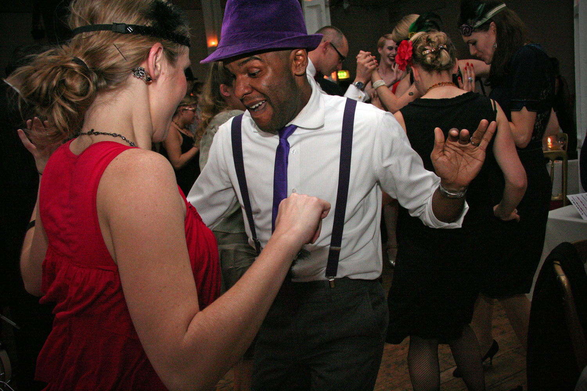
measured depth of the white dress shirt near (321, 180): 1.29 m
the purple suspender strap near (341, 189)-the black high heel shoe near (483, 360) closer to camera: the purple suspender strap
camera-to-spot at (173, 237) distance: 0.89 m
the spot at (531, 52) camera depth: 1.94 m
the black high heel shoe near (483, 360) to the purple suspender strap near (341, 189) straight line: 1.22 m
the spot at (140, 130) camera depth: 1.04 m
the spot at (282, 234) range from camera: 0.96 m
the spot at (173, 237) distance from the white dress shirt near (321, 180): 0.50 m
